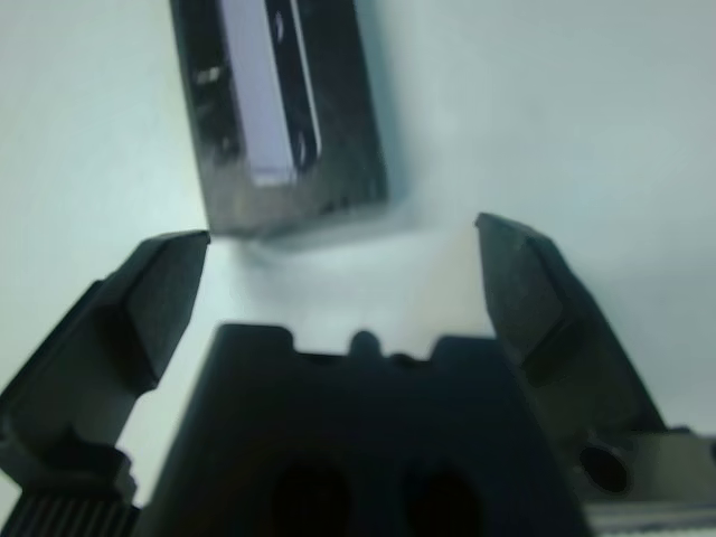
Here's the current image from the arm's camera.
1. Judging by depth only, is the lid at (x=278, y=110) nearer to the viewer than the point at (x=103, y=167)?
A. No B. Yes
B. Yes
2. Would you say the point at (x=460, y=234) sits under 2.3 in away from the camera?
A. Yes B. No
B. No
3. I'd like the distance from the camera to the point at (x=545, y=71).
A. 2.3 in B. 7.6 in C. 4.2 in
C. 4.2 in
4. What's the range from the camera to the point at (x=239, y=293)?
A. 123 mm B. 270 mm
A. 123 mm
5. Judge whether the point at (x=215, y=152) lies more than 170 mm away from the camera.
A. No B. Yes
A. No
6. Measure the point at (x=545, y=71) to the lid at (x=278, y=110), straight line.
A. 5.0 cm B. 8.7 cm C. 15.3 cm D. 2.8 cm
B. 8.7 cm
